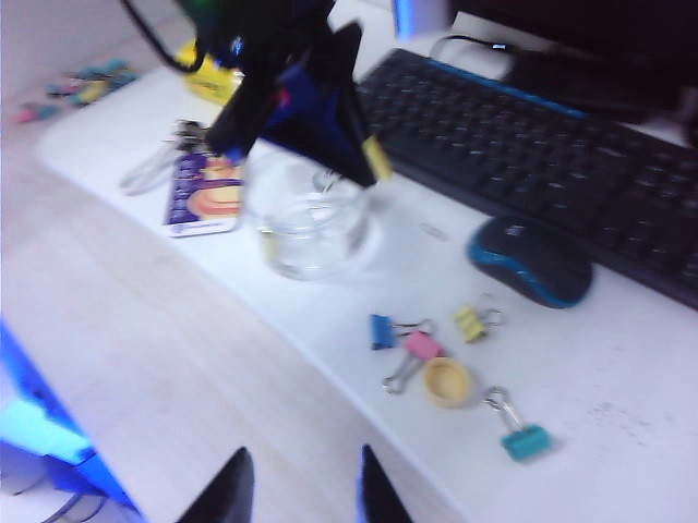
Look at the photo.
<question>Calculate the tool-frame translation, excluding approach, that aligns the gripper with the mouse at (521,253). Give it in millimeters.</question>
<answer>Right 128mm and down 108mm.</answer>
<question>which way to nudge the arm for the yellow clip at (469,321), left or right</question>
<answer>Right.</answer>
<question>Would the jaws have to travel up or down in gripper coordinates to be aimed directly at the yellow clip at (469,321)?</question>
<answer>Down.</answer>
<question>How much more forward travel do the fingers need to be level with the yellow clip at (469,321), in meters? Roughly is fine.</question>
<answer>0.23m.</answer>
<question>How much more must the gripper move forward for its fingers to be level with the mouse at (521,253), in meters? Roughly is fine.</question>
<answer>0.26m.</answer>
